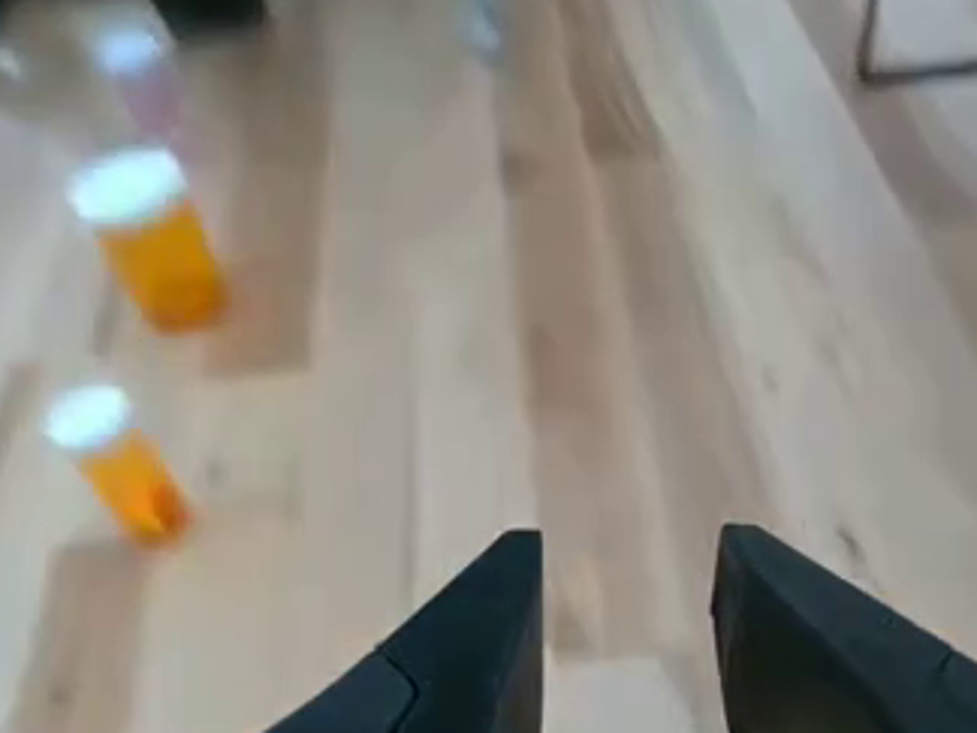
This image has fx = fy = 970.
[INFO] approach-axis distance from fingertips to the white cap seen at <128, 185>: 29.5 centimetres.
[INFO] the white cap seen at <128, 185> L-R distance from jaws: Left: 17.7 centimetres.
